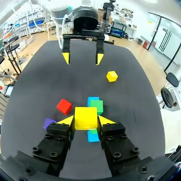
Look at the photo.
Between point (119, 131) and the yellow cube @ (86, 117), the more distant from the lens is the yellow cube @ (86, 117).
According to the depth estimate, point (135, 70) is 38.5 centimetres from the camera.
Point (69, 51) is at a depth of 20.9 centimetres.
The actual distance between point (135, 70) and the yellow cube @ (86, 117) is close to 40.8 centimetres.
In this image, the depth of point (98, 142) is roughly 18.6 centimetres.
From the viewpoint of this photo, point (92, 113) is 10.6 centimetres away.
